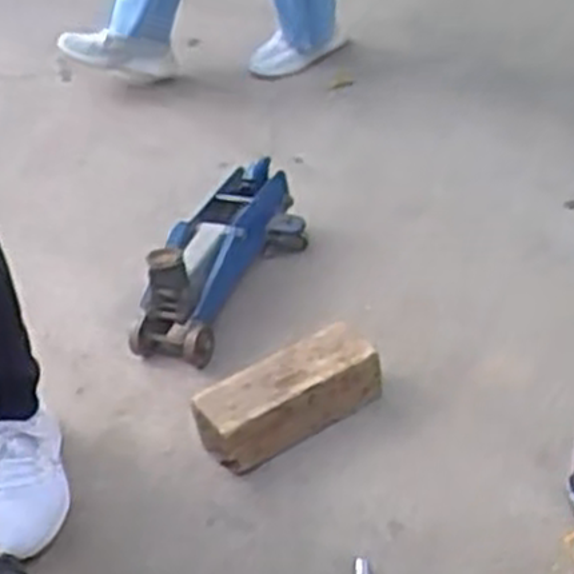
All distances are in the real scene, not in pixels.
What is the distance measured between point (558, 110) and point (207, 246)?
0.677m

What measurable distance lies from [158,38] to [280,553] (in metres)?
1.272

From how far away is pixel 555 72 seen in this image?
1.836 meters

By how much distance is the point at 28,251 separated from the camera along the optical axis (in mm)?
1801

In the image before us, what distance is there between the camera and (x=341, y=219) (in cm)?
176.9

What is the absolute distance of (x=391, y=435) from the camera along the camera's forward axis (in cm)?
135.3

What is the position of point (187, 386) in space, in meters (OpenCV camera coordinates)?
(-0.141, 0.142, 1.457)

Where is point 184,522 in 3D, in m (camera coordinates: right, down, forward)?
(-0.128, 0.296, 1.276)

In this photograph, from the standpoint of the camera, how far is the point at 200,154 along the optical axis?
6.698 ft

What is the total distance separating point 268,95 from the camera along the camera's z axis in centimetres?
219.6

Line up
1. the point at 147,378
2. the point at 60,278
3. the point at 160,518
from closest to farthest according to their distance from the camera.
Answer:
the point at 160,518, the point at 147,378, the point at 60,278

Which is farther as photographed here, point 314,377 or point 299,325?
point 299,325

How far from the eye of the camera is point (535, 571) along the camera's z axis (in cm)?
114.3

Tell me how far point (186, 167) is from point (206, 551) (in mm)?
978

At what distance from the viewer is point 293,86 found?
7.288 ft

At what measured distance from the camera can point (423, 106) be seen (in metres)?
1.937

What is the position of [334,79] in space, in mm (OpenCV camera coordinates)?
(103, -445, 2206)

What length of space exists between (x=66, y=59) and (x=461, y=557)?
4.783ft

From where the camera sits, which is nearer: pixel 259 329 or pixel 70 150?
pixel 259 329

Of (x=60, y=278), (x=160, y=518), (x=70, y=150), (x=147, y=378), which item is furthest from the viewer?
(x=70, y=150)

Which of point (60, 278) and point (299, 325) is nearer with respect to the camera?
point (299, 325)

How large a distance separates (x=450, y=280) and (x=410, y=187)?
0.247 metres

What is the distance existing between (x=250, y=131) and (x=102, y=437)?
859mm
